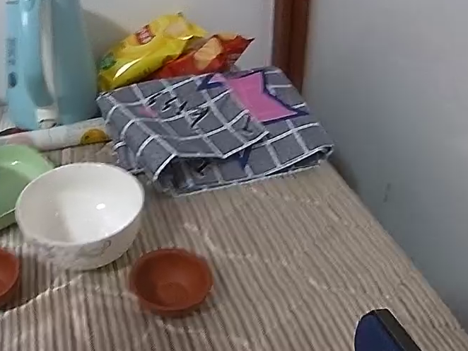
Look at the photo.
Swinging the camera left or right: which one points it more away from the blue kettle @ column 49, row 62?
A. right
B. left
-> A.
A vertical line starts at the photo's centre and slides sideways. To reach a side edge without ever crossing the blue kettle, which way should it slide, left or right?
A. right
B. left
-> A.
